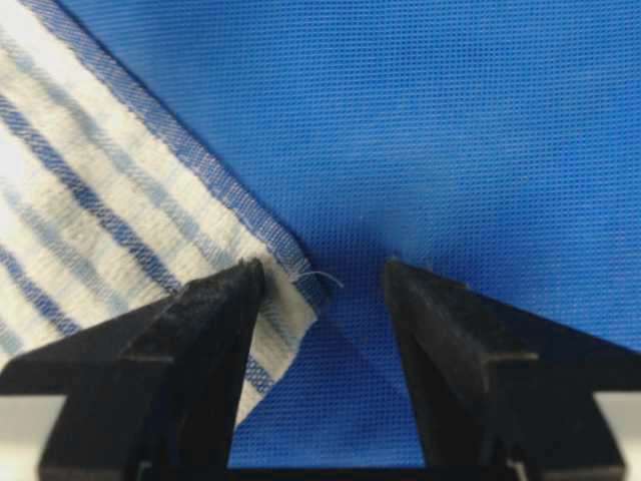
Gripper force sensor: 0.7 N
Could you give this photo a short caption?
Gripper at a cloth's corner
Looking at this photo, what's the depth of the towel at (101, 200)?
17.0 cm from the camera.
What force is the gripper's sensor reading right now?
The gripper's force sensor reads 0.7 N.
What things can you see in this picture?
I can see a striped cloth, a blue woven-looking surface and two dark gripper fingers.
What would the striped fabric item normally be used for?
Wiping or drying things
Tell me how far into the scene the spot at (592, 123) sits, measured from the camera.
Estimated at 17.0 cm.
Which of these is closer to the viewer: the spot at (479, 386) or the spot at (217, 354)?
The spot at (479, 386).
